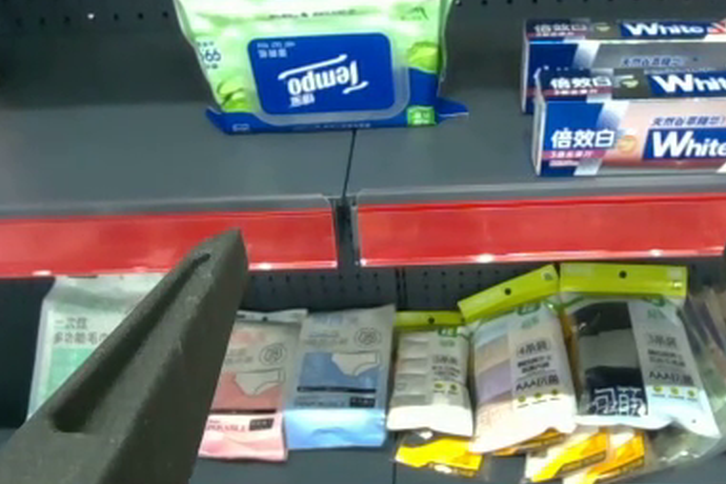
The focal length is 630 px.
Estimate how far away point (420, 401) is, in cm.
72.2
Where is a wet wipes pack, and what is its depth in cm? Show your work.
Location: (322, 46)
Endpoints: (195, 49), (445, 43)
Size in pixels = sqrt((445 - 195)^2 + (49 - 43)^2) = 250 px
Physical size ≈ 16.4 cm
Distance from the camera = focal length * physical size / size in pixels = 630 * 16.4 / 250 = 41.3 cm
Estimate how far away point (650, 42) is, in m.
0.42
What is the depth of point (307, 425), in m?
0.72
